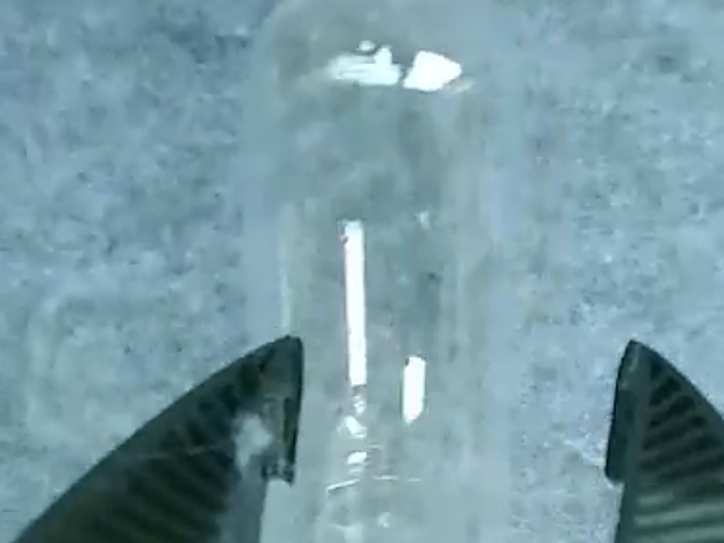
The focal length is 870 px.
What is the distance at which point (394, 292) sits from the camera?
0.514ft

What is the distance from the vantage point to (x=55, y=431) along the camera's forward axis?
0.536 ft

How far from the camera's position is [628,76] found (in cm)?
14.5

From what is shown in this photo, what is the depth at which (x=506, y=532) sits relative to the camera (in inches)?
6.92

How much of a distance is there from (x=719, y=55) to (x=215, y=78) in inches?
3.35

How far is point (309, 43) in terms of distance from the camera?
5.54 inches

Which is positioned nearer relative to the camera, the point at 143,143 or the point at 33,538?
the point at 33,538

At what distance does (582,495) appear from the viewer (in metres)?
0.174

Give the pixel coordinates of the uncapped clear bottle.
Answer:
(387,186)

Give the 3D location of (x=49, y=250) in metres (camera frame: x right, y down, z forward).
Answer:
(-0.054, -0.004, 0.152)

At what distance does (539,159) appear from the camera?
149mm

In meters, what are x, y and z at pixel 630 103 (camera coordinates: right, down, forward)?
(0.046, -0.029, 0.147)

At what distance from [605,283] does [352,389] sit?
0.165 ft

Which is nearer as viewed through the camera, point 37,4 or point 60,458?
point 37,4

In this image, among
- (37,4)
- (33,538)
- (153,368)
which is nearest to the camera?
(33,538)

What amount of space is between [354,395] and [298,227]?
0.034 metres

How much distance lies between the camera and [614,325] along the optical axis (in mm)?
161
